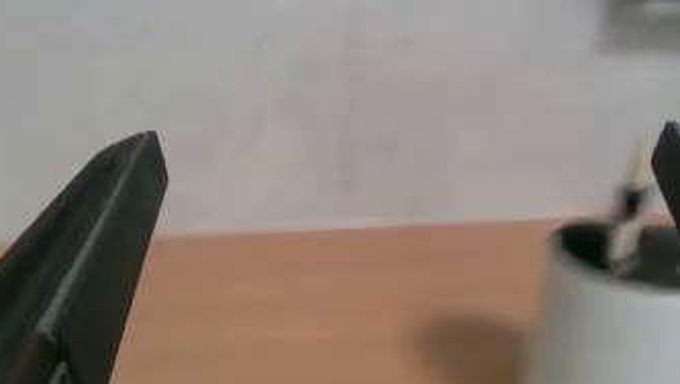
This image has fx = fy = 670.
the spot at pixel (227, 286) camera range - 33.5 inches.
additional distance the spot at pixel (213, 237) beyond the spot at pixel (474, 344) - 9.4 inches.
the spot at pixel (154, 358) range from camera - 27.4 inches.
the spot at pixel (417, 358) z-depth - 28.6 inches.
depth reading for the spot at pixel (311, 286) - 34.0 inches.
